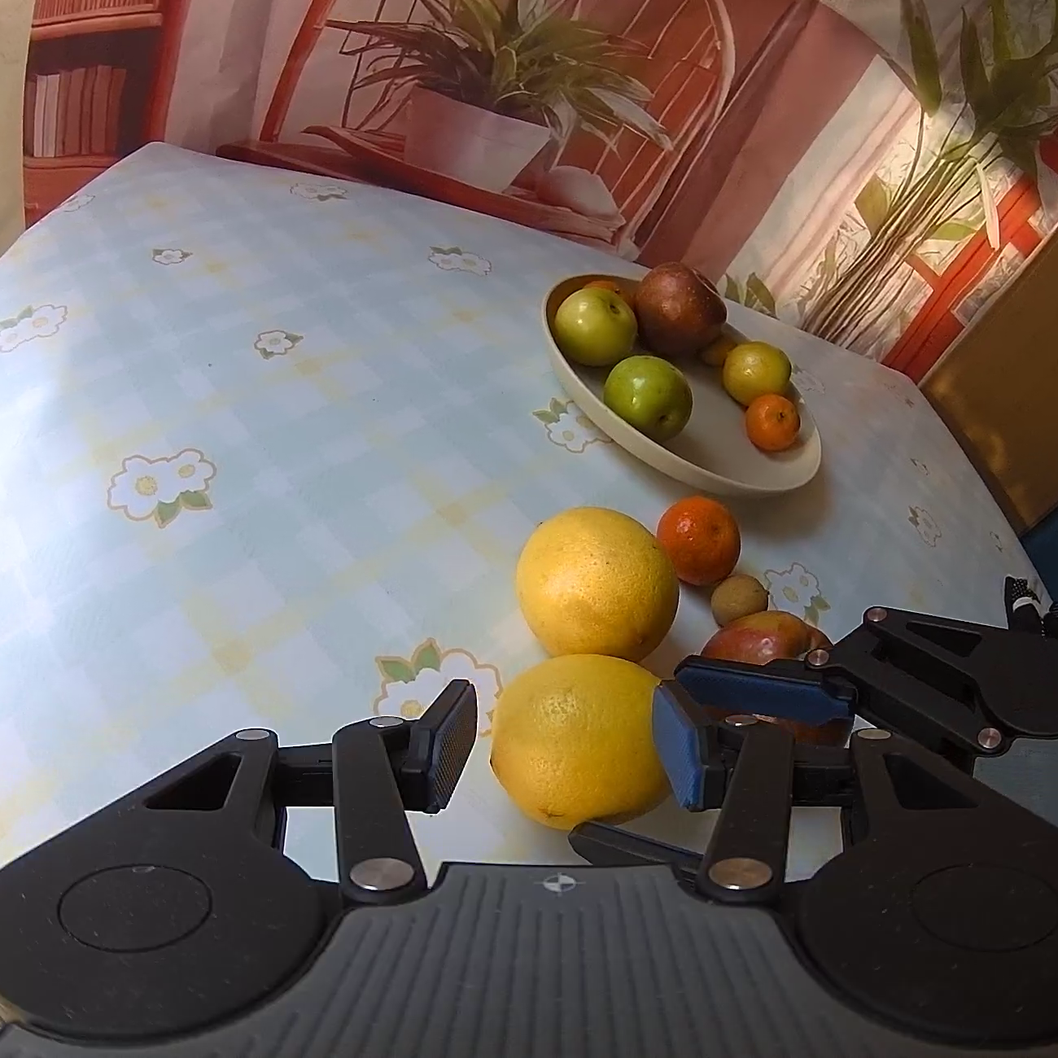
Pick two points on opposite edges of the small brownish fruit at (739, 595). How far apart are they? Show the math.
Actual size ≈ 2.5 cm
Opposite edges: (711, 607), (763, 586)
Apparent size = √((763 - 711)² + (607 - 586)²) = 56 px
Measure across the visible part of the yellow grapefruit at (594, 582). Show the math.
Actual size ≈ 5.6 cm
Opposite edges: (515, 577), (678, 588)
Apparent size = √((678 - 515)² + (588 - 577)²) = 163 px
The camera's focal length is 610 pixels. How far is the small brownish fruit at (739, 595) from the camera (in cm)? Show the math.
Depth = focal length × actual size / apparent size = 610 × 2.5 / 56 = 27.2 cm
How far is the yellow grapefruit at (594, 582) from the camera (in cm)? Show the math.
Depth = focal length × actual size / apparent size = 610 × 5.6 / 163 = 21.0 cm
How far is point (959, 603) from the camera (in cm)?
38.4
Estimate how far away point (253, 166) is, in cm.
37.9
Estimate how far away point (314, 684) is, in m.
0.186
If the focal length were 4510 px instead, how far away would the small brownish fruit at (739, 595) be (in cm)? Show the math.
Depth = focal length × actual size / apparent size = 4510 × 2.5 / 56 = 201.3 cm
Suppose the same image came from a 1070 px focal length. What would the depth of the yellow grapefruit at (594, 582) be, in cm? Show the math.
Depth = focal length × actual size / apparent size = 1070 × 5.6 / 163 = 36.8 cm
